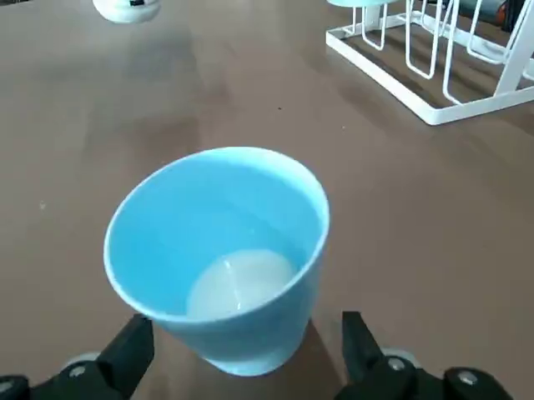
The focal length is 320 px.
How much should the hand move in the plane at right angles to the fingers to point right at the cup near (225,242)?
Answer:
Left: 1.3 centimetres, up: 3.3 centimetres
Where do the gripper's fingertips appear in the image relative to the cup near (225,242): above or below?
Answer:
Below
